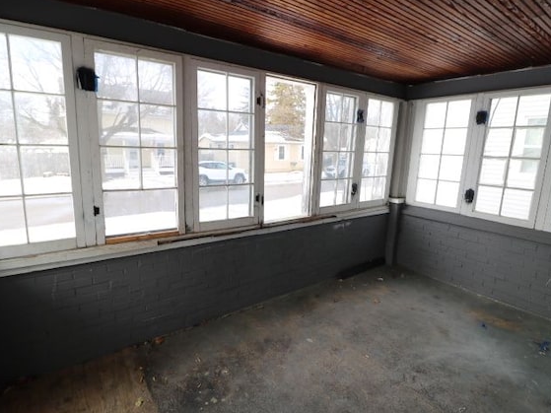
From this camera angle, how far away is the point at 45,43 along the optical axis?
1.91m

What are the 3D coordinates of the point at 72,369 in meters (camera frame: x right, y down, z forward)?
(-1.51, 1.21, 2.25)

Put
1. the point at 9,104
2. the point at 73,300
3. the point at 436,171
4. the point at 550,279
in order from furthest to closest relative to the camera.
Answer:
the point at 436,171, the point at 550,279, the point at 73,300, the point at 9,104

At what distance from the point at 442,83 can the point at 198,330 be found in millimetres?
3992

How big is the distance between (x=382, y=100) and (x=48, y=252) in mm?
3874

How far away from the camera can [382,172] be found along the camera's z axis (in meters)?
4.24

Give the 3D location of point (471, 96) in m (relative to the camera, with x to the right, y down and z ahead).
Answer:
(2.27, -1.28, 3.54)

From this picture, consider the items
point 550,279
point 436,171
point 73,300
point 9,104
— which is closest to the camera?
point 9,104

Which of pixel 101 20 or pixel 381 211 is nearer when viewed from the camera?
pixel 101 20

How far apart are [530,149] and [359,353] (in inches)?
108

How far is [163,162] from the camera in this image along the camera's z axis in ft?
7.97

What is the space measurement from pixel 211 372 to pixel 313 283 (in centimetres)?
174

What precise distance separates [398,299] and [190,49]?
3.30 metres

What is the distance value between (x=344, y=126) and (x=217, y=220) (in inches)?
76.2

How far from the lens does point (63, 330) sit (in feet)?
7.19

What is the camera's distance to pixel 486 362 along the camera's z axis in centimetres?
250

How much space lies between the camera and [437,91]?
152 inches

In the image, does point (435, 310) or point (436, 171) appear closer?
point (435, 310)

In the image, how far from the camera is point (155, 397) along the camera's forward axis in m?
2.04

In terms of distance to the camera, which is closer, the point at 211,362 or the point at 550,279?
the point at 211,362

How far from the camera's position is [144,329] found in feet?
8.39

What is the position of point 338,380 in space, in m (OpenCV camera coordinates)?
(0.46, 1.28, 2.25)

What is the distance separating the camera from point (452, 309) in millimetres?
3322
